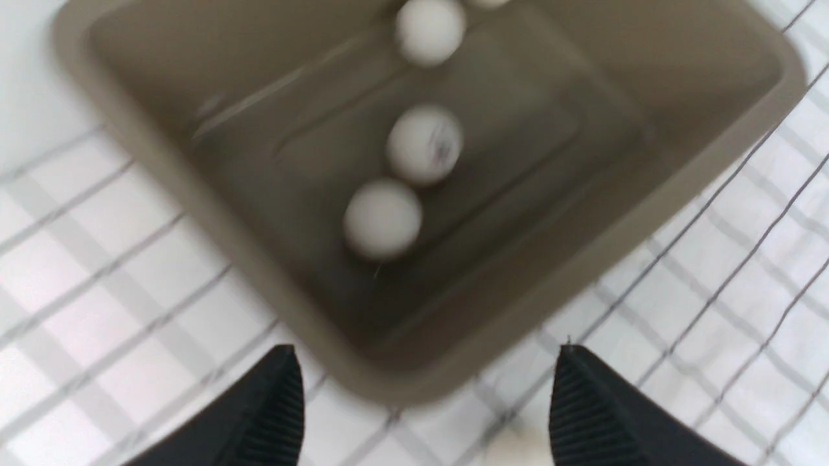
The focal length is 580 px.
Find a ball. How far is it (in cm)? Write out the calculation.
Pixel: (383, 219)
Opposite edges: (349, 204), (417, 236)
Span in the image = sqrt((417 - 349)^2 + (236 - 204)^2) = 75 px
Real span ≈ 4.0 cm
Depth = focal length * real span / span in the image = 580 * 4.0 / 75 = 30.9 cm
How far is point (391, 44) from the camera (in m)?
0.357
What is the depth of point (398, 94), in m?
0.357
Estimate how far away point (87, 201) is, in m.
0.295
